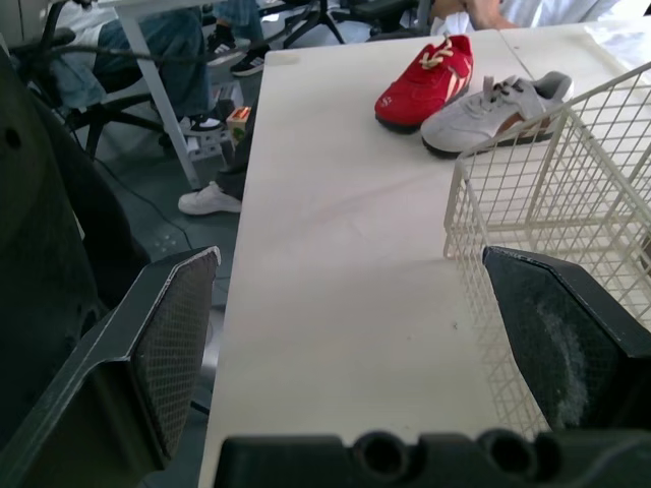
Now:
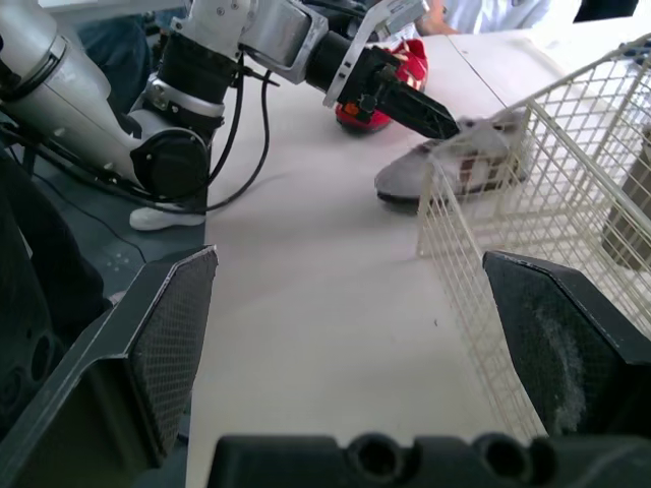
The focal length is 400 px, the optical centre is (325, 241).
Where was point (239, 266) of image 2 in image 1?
[268, 256]
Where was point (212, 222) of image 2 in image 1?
[245, 212]
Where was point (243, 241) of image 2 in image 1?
[274, 232]
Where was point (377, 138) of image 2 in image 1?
[415, 136]
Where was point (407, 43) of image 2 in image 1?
[451, 39]
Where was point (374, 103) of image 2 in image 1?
moved
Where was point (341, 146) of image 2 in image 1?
[376, 141]
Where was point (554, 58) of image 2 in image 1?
[615, 55]
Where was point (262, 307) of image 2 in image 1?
[286, 297]
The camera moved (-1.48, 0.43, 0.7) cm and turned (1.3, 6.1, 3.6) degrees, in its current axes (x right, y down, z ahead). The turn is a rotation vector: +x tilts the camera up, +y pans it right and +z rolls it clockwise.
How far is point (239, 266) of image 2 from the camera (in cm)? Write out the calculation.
Same point in image 1: (268, 256)
Lens distortion: small
With the camera's turn undone = (268, 256) rotated by (-1.3, -6.1, -3.6) degrees = (225, 271)
Disparity in x = 225 - 239 = -14 px
Pixels from centre = 225 - 325 = -100 px
Depth = (focal length × move right - pixels from centre × move ahead) / disparity = (400 × (-1.48) - (-100) × 0.7) / (-14) = (-592 - (-70)) / (-14) = -522 / (-14) = 37.3 cm
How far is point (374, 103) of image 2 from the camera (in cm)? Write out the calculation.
Same point in image 1: it moved, so can't triangulate
Estimated depth ≈ 33.6 cm
